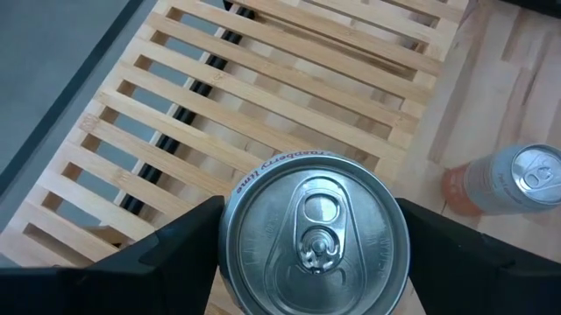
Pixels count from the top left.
Relative to the fingertips, is the lid @ (536, 163) or the can @ (314, 244) nearer? Tell me briefly.
The can — that one's closer.
